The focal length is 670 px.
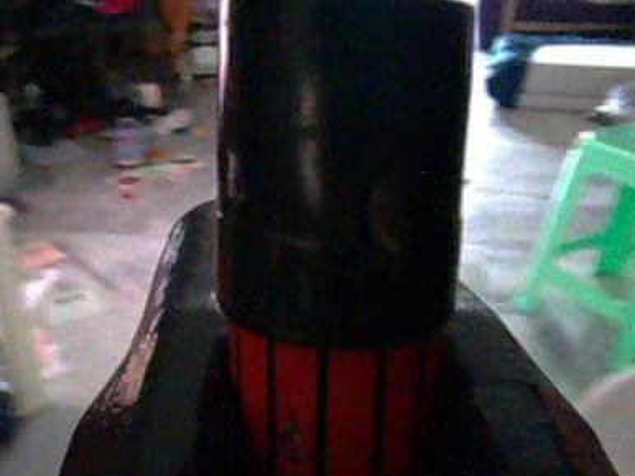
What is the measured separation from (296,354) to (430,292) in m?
0.01

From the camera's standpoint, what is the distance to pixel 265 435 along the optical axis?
0.207 feet

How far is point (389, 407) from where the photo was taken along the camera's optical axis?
6.1 centimetres

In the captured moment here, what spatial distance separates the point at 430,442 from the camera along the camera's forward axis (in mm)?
66

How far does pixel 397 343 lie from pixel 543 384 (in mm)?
35

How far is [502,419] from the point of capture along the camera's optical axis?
2.48 inches

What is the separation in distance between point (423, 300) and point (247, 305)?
0.62 inches

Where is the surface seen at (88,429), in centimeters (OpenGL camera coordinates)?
(-2.2, -1.8, -6.2)

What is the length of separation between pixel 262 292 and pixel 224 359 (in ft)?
0.03

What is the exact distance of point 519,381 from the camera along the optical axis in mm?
68

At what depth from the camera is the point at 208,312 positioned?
0.233ft

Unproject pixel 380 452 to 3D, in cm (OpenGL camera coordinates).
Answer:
(0.6, -2.0, -6.3)

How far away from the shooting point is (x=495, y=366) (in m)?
0.07

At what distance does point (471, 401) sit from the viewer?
0.213 feet

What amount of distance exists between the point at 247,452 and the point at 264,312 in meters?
0.01

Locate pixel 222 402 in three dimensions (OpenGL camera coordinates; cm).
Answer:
(-0.9, -1.5, -6.1)

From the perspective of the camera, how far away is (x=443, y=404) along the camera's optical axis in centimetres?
6.7
